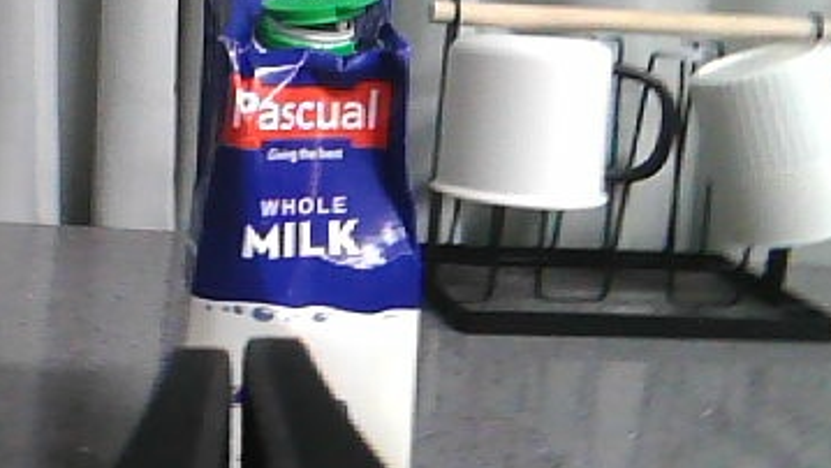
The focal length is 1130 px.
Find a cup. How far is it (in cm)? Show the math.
Position in the image: (788, 172)
Edge pixels: (795, 45), (822, 240)
Span in pixels = sqrt((822 - 795)**2 + (240 - 45)**2) = 197 px
Real span ~ 10.8 cm
Distance = focal length * real span / span in pixels = 1130 * 10.8 / 197 = 61.9 cm
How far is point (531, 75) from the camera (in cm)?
59.4
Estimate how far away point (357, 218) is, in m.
0.327
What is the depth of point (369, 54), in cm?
32.4
